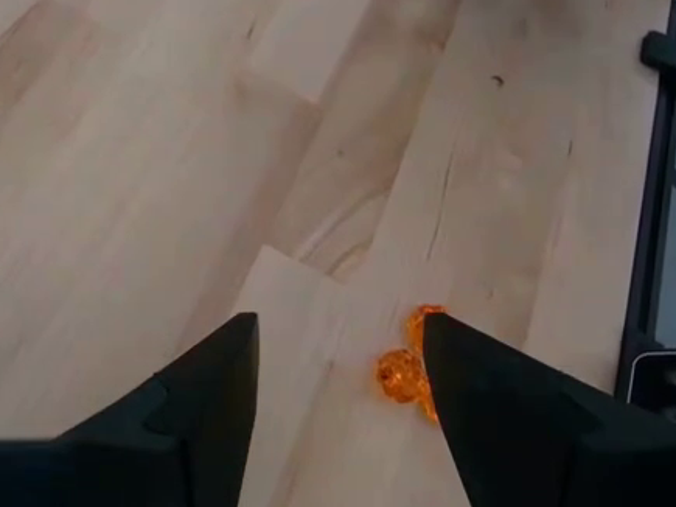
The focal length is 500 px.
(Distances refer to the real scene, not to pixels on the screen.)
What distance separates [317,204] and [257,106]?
57 millimetres

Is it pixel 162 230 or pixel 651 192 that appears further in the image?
pixel 651 192

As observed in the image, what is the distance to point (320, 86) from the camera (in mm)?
259

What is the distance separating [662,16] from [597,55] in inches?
3.38

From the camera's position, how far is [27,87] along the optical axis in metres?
0.205

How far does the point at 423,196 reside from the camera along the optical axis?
0.860 feet

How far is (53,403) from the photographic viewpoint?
17.8cm

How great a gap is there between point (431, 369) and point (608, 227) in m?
0.245

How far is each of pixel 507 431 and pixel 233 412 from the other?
0.043 meters

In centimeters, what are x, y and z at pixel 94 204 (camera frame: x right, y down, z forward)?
(-10.2, -2.0, 20.2)

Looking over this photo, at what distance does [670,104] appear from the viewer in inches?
14.05

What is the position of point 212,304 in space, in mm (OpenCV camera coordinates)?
(-53, 21, 209)

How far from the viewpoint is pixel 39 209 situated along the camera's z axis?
0.194 m

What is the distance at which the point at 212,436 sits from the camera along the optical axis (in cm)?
7.1

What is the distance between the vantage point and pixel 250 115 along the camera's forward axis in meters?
0.240

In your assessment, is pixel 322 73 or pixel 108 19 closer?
pixel 108 19

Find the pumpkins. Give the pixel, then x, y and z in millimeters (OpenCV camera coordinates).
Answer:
[400, 375], at (27, 54, 224)

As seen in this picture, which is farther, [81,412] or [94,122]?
[94,122]
